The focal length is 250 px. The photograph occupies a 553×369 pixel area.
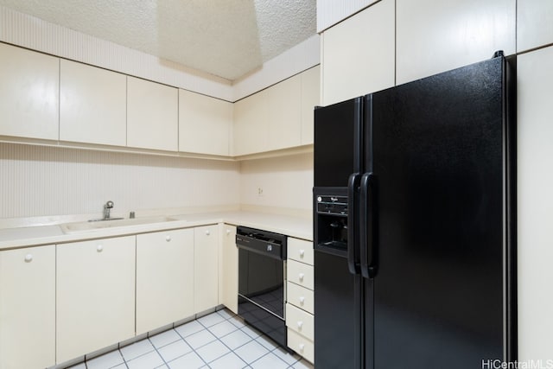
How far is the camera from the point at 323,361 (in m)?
1.28

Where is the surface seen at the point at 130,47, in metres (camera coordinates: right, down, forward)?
(-1.23, -1.15, 2.13)

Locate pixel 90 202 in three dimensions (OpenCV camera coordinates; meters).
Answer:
(-1.62, 0.16, 2.20)

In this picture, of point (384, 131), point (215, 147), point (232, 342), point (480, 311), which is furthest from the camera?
point (215, 147)

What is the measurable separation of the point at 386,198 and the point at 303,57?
155cm

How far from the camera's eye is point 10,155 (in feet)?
6.20

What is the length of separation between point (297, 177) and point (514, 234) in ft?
5.64

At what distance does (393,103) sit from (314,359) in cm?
131

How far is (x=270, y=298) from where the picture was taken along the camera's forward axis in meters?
1.85

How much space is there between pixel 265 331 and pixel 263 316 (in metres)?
0.11

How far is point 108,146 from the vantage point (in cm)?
209

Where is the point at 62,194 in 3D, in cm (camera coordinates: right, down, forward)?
(-176, 8, 208)

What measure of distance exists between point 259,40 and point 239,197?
179 centimetres

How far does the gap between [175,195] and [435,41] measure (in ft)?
8.15

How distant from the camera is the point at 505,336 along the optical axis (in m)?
0.78

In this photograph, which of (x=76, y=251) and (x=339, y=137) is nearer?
(x=339, y=137)

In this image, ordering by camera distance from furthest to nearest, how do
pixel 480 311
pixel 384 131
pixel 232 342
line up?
pixel 232 342 > pixel 384 131 > pixel 480 311

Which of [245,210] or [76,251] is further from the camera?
[245,210]

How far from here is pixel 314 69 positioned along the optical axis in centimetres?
199

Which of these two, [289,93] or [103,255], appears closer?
[103,255]

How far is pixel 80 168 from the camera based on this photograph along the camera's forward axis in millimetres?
2160

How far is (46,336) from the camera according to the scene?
5.06 feet

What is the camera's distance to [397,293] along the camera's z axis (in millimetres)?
975
